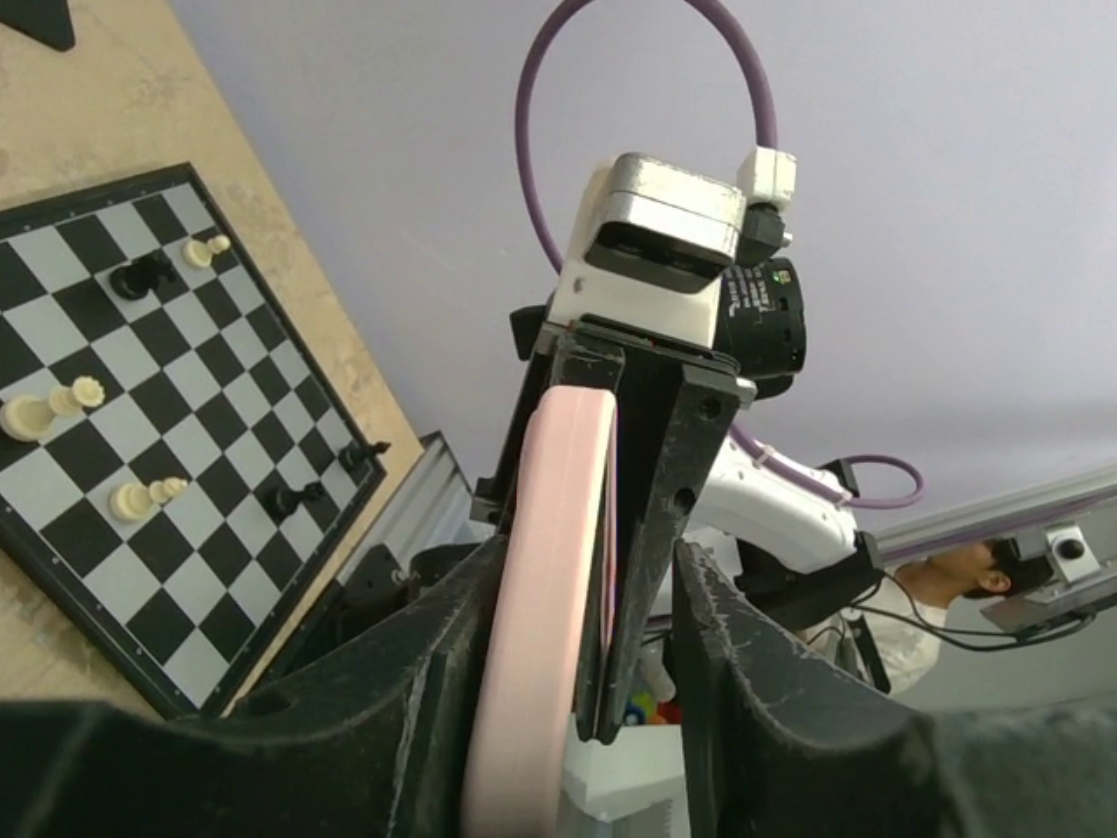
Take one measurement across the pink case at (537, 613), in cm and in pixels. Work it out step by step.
Physical size ≈ 1.3 cm
Opposite edges: (495, 606), (581, 622)
Apparent size = sqrt((581 - 495)^2 + (622 - 606)^2) = 87 px
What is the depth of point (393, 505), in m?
0.752
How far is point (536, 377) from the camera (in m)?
0.266
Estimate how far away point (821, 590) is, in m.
0.542
